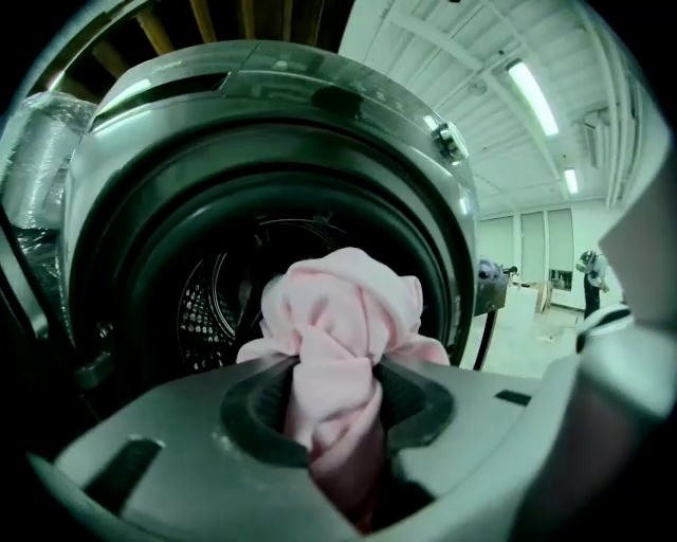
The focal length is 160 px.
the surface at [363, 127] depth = 109 mm.
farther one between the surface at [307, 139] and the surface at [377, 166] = The surface at [377, 166].
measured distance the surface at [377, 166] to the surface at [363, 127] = 37 mm.
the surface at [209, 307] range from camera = 409 mm.
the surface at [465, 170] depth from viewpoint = 190 mm.
